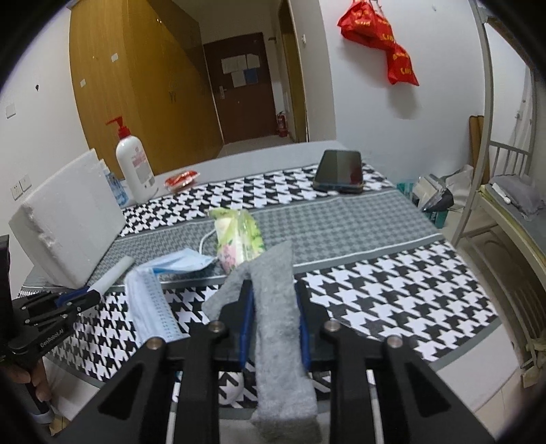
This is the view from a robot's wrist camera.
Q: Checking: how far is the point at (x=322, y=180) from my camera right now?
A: 302 mm
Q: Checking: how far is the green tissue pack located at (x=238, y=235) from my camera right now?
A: 197 mm
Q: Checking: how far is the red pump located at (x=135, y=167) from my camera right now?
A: 342 mm
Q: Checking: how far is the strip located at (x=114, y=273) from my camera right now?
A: 211 mm
